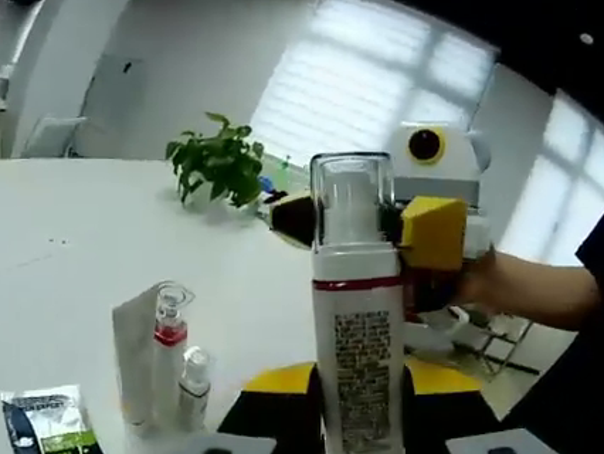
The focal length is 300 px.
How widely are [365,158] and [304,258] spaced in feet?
3.018

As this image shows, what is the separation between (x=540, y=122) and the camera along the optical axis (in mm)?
1928

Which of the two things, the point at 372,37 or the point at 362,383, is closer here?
the point at 362,383

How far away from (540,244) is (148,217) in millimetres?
2929

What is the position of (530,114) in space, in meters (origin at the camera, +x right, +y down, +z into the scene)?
(1.978, -1.035, 1.943)

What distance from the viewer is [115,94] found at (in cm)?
264.3

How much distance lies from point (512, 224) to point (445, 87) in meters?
1.349

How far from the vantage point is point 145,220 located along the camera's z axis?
30.51 inches

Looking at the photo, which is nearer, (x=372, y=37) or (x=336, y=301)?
(x=336, y=301)

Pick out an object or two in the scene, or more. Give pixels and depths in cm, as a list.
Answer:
- tube [133,365]: 21.0 cm
- pink-capped bottle [169,351]: 26.0 cm

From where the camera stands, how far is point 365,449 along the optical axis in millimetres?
90

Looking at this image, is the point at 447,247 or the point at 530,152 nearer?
the point at 447,247

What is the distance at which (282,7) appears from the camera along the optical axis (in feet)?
7.457

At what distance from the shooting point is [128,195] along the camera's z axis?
2.905 feet

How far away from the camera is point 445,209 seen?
0.294ft

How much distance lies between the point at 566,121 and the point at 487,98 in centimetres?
89.3

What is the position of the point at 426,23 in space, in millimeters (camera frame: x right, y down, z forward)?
(1016, -1843, 2059)

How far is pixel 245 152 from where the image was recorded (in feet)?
3.504
